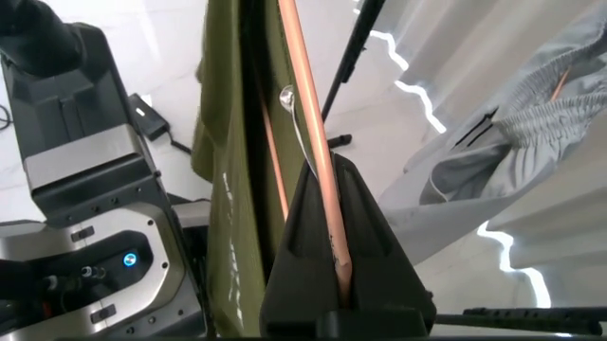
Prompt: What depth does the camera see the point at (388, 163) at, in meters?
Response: 1.408 m

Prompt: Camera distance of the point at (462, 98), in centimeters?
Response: 136.4 cm

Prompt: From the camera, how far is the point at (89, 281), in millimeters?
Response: 373 mm

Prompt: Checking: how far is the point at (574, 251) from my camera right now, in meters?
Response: 1.089 m

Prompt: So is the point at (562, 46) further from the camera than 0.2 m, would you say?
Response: yes

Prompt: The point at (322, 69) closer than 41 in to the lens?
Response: no

